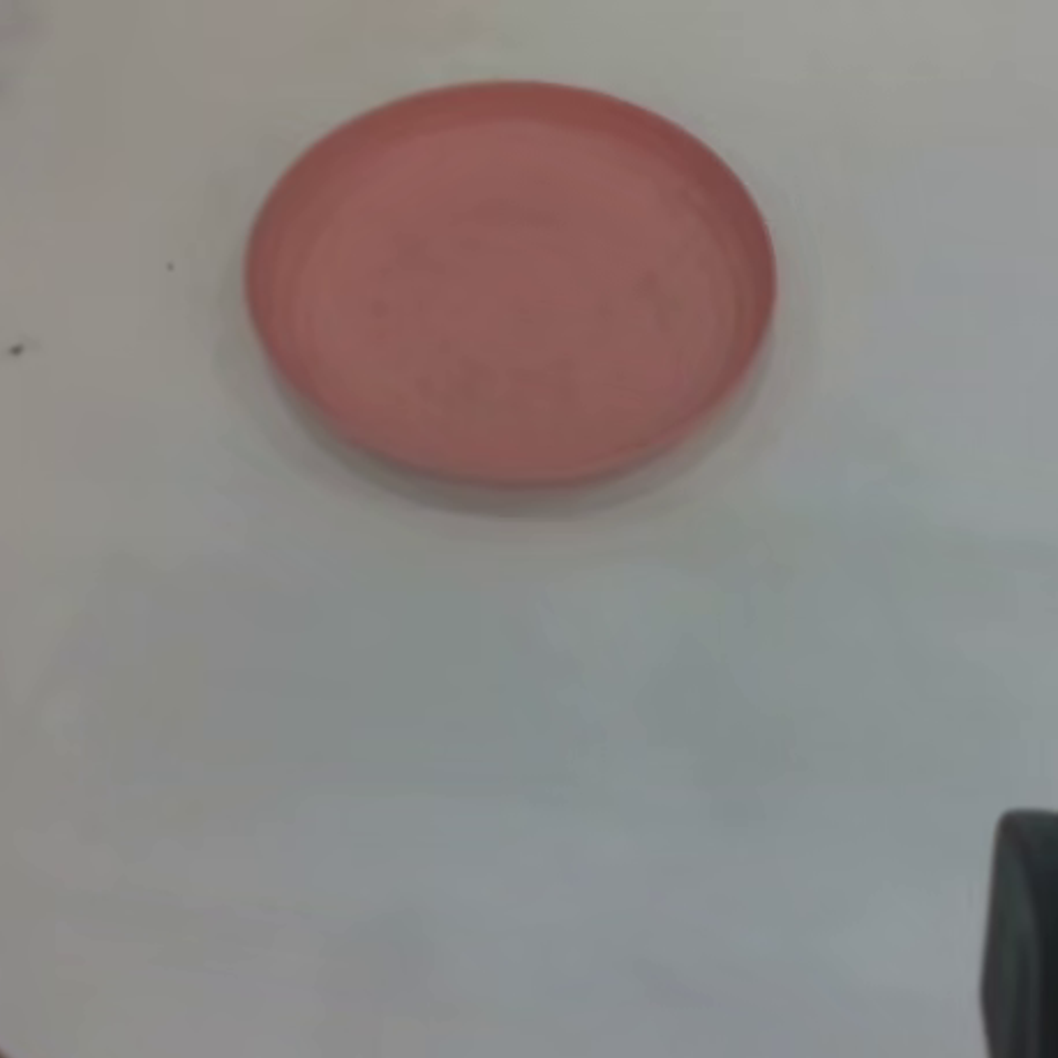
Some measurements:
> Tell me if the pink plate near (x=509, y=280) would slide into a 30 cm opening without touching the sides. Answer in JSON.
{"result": true}
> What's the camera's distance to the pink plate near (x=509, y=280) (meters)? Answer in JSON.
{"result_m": 0.562}
